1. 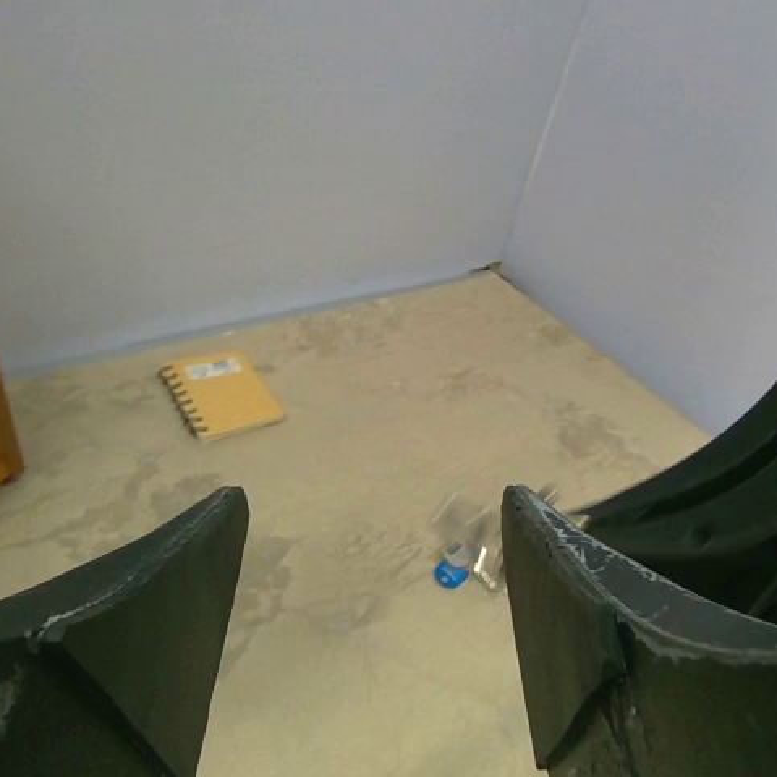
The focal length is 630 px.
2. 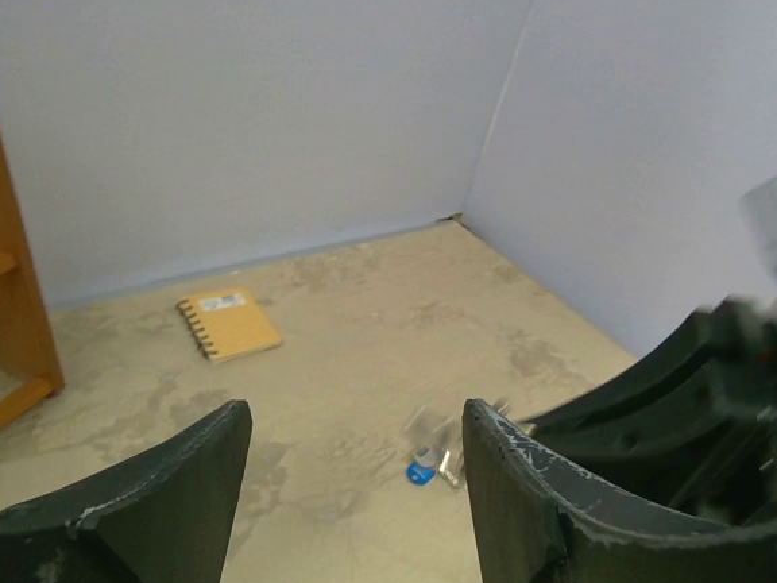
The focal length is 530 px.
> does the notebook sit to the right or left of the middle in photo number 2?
left
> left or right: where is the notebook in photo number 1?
left
